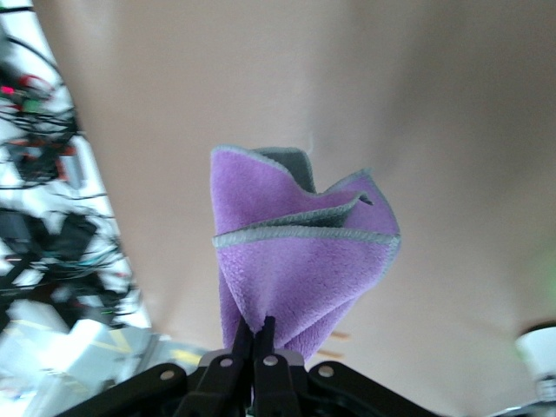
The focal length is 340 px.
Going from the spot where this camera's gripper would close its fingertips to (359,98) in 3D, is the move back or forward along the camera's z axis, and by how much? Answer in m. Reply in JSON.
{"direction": "forward", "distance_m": 0.274}

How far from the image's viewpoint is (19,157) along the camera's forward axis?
2.043 ft

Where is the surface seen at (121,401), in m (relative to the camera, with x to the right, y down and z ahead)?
(-0.045, 0.055, 0.095)

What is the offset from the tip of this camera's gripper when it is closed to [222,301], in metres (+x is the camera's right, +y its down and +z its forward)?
(-0.016, -0.017, -0.005)

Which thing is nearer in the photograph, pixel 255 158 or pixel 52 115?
pixel 255 158

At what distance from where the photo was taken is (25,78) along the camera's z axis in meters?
0.536

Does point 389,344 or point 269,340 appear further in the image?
point 389,344

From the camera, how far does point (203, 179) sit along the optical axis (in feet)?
1.961

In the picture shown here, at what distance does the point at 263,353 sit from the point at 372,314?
0.737 meters

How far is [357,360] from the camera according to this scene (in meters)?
0.988

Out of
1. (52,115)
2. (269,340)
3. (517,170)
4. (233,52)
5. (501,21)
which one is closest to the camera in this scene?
(269,340)

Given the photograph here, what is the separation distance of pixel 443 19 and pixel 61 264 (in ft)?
3.182

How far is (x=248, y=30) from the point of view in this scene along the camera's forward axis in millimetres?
406

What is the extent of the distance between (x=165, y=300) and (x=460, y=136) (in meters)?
0.877

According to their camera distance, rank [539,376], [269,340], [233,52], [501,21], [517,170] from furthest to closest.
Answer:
[539,376] → [517,170] → [233,52] → [501,21] → [269,340]

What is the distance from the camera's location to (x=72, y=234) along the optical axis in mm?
808

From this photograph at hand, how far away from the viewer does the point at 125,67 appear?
0.473 metres

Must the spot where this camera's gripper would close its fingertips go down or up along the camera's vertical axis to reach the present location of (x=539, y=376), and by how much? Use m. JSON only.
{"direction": "down", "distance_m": 0.285}

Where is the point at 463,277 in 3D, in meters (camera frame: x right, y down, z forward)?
(0.350, 0.129, 0.637)

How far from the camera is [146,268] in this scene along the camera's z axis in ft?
2.878

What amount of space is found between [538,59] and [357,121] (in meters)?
0.204

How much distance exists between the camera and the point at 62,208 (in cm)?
77.7

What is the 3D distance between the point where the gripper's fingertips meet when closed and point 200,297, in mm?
824

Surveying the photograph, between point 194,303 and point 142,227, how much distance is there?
1.091 feet

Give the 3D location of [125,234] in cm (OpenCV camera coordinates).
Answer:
(-36.0, 5.6, 78.0)

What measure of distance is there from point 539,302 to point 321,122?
1.815ft

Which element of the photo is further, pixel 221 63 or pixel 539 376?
pixel 539 376
